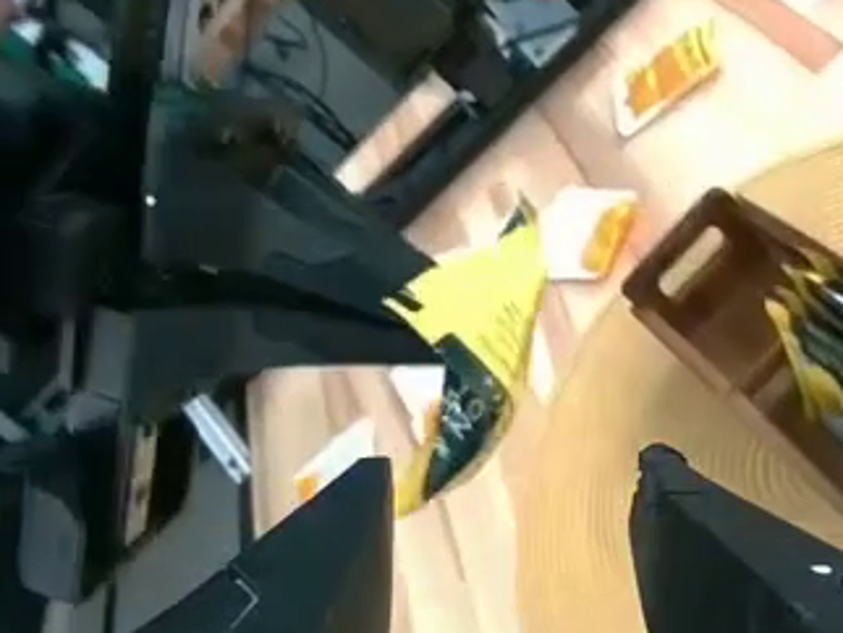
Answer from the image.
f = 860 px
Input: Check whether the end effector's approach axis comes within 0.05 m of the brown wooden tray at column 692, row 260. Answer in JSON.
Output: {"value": false}
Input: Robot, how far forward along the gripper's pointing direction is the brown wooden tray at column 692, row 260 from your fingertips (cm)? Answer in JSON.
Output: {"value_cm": 31.8}
